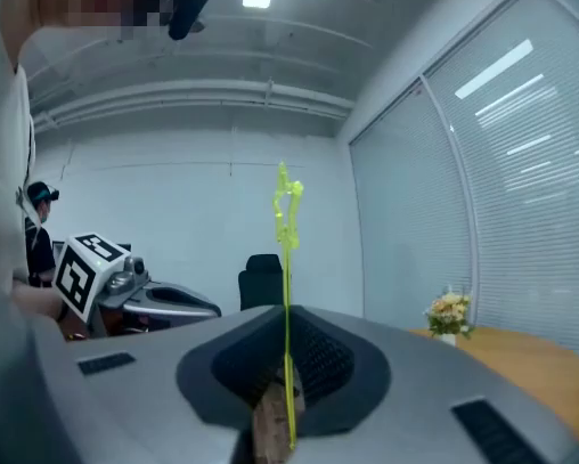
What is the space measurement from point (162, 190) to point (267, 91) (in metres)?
1.508

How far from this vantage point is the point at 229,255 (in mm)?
1674

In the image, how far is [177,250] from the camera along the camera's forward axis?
1554 millimetres

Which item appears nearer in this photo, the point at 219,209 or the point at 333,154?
the point at 219,209

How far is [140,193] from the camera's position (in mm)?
1493

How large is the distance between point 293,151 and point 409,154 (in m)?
1.286

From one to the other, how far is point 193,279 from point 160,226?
2.161 feet

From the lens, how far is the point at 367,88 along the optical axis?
4.526 feet

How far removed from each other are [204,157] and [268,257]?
4.290 ft

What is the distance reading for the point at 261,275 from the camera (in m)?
1.624

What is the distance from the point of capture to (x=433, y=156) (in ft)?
3.019

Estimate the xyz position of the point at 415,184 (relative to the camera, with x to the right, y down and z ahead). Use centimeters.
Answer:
(94.7, -34.5, 110.3)

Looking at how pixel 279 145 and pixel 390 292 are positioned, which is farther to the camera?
pixel 279 145

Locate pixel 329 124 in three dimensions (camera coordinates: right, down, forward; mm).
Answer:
(580, -1494, 2130)

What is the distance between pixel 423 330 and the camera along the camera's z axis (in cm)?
72.4

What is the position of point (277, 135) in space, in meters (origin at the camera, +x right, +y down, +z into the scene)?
(-0.143, -1.198, 1.936)

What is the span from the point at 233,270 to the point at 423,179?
1820mm

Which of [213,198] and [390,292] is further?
[213,198]

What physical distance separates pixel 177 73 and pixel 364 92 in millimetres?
2424

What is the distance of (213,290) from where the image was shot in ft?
5.247

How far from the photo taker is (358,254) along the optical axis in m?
1.776
